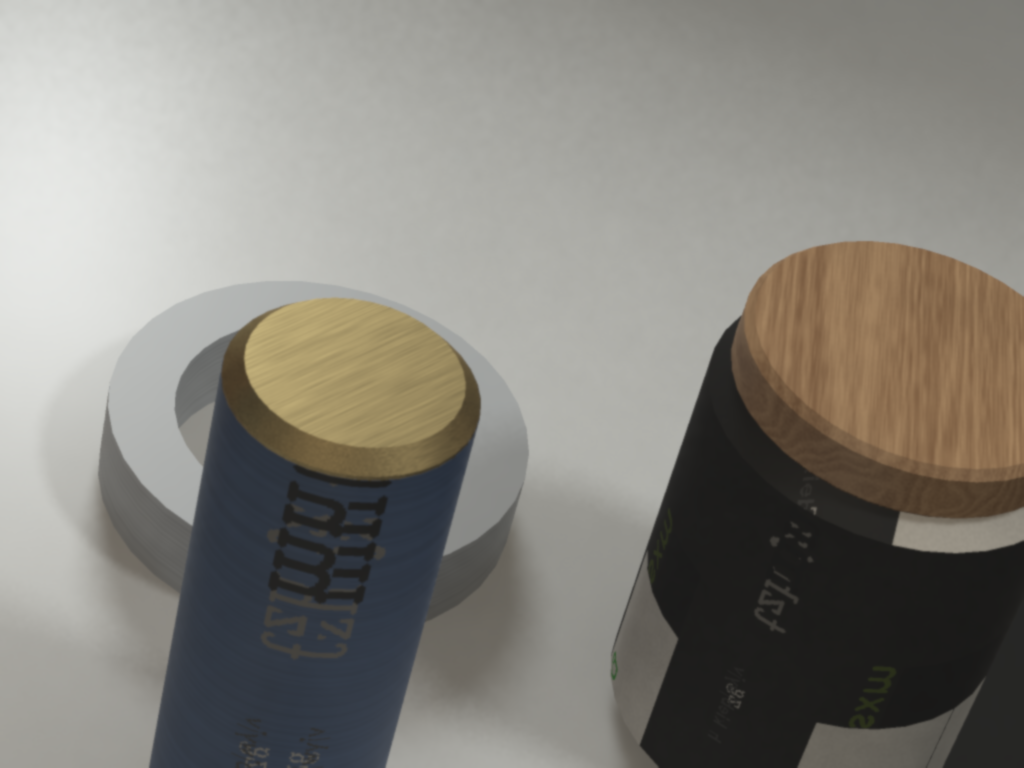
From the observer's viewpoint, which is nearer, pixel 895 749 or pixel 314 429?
pixel 314 429

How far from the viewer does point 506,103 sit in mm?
848

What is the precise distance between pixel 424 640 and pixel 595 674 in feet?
0.145

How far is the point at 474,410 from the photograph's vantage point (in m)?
0.531

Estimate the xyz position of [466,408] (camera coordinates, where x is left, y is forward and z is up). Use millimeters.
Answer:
(9, 529, -5)

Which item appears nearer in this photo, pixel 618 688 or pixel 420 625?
pixel 420 625

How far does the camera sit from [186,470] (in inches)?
25.85

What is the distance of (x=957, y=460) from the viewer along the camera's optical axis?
56.4cm

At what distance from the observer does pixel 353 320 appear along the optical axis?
54.0 centimetres

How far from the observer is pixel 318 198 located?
790 millimetres

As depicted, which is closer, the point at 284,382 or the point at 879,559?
the point at 284,382

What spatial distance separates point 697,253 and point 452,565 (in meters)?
0.187

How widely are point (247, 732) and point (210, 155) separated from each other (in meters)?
0.275

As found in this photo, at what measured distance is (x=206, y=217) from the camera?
2.534ft

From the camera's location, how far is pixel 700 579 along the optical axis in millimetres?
606

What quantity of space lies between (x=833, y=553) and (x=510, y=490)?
123 millimetres

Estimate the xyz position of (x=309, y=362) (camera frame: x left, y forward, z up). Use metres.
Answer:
(0.041, 0.528, 0.004)

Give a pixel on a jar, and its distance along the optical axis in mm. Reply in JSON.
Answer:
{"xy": [836, 522], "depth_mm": 571}
